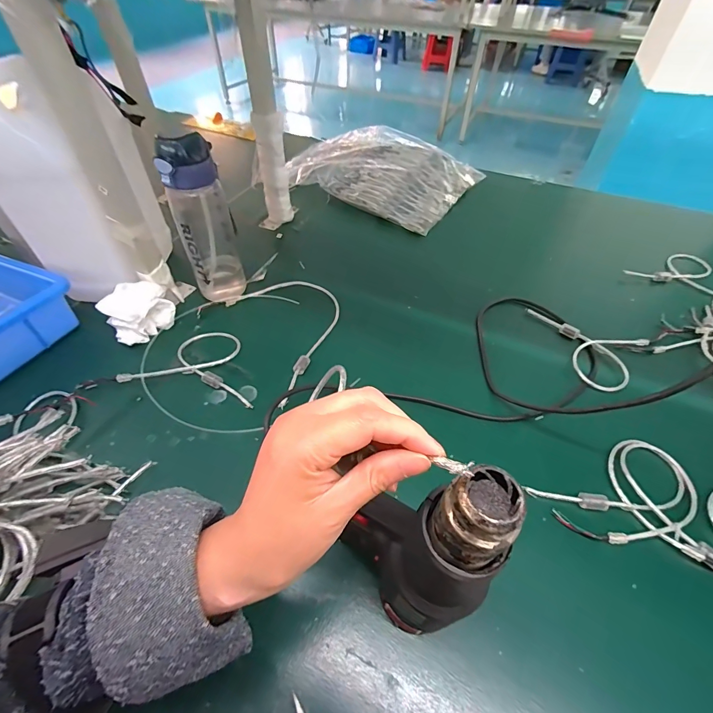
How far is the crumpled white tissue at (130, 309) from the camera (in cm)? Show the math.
Edge pixels: (109, 324), (164, 288)
Physical size: about 9.7 cm
Apparent size = sqrt((164 - 109)^2 + (324 - 288)^2) = 66 px
Focal length: about 360 px
Distance = focal length * physical size / apparent size = 360 * 9.7 / 66 = 52.9 cm
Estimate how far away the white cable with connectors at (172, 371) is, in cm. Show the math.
Edge pixels: (80, 390), (221, 332)
Physical size: about 20.9 cm
Apparent size = sqrt((221 - 80)^2 + (390 - 332)^2) = 152 px
Distance = focal length * physical size / apparent size = 360 * 20.9 / 152 = 49.5 cm
